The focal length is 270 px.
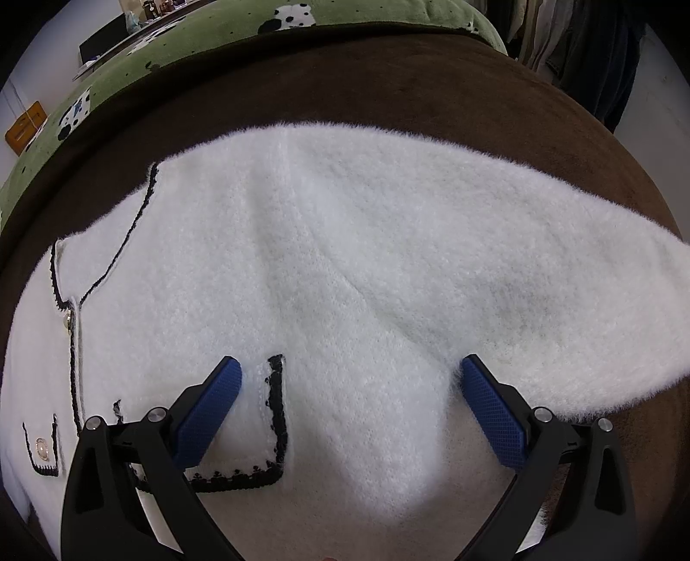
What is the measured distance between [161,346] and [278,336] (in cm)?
7.0

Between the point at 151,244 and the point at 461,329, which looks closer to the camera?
the point at 461,329

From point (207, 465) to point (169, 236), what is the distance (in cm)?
13.8

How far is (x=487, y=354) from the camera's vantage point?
9.7 centimetres

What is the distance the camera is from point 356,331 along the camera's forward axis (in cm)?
10.5

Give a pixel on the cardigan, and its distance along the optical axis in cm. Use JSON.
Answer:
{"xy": [345, 258], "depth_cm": 12.0}

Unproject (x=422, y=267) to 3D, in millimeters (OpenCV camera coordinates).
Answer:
(34, -8, 116)

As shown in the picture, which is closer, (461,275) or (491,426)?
(491,426)

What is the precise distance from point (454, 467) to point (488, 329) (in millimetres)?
59

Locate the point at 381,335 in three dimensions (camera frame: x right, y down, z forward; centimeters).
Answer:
(1.3, 2.0, 10.3)

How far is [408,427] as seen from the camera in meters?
0.085

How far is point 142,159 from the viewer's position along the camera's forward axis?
199 mm

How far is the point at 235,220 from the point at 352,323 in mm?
91

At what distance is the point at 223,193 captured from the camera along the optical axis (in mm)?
150

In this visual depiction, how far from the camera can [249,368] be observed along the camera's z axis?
104 mm

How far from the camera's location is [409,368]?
9.6cm

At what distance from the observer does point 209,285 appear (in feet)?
0.406

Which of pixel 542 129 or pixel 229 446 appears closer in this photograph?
pixel 229 446
